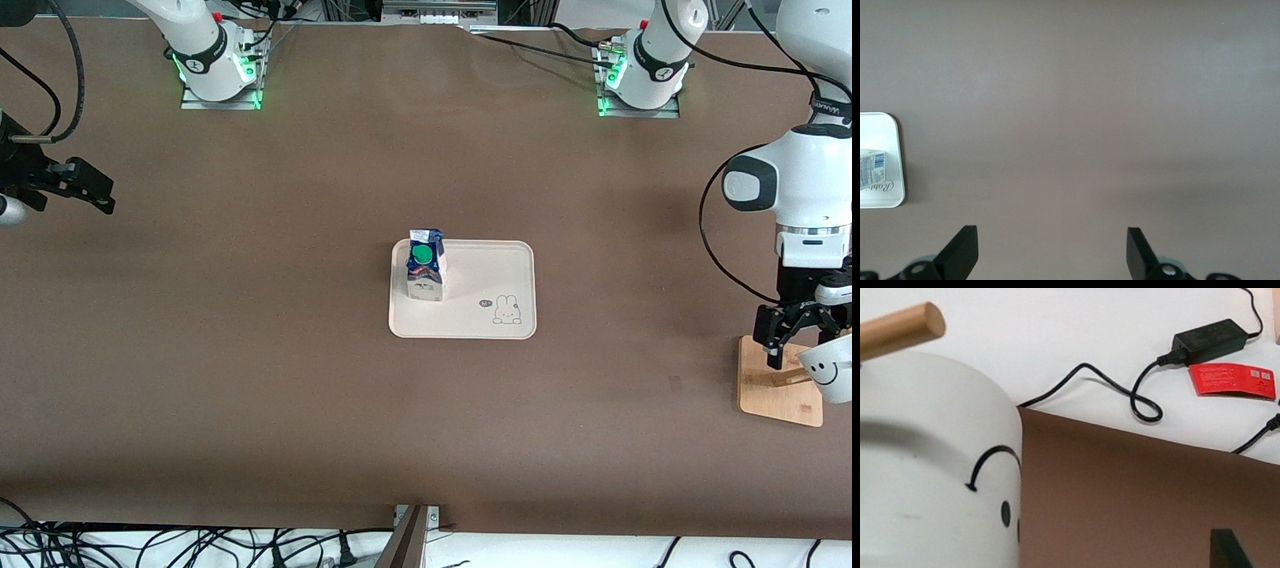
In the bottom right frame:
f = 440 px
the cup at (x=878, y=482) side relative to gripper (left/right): Left
